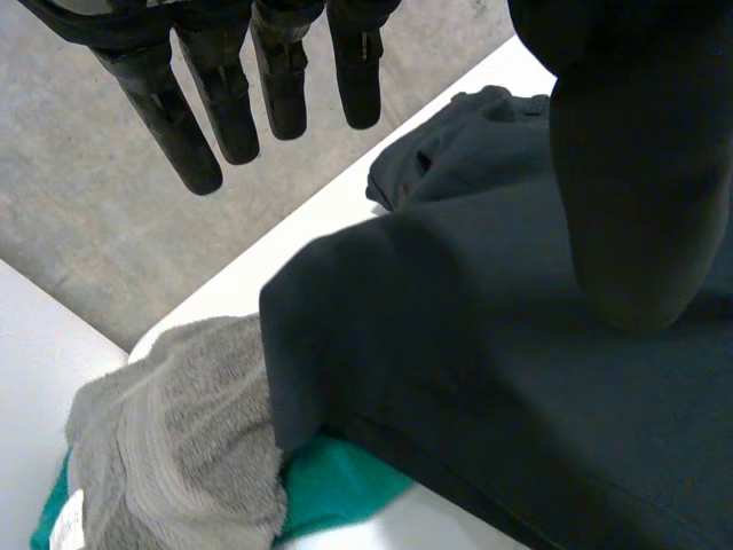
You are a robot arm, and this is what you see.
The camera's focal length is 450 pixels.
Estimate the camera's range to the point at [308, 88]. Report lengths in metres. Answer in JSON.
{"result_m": 0.662}
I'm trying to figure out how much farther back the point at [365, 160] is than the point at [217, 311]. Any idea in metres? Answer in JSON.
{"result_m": 0.093}
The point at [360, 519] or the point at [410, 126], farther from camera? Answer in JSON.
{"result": "point at [410, 126]"}
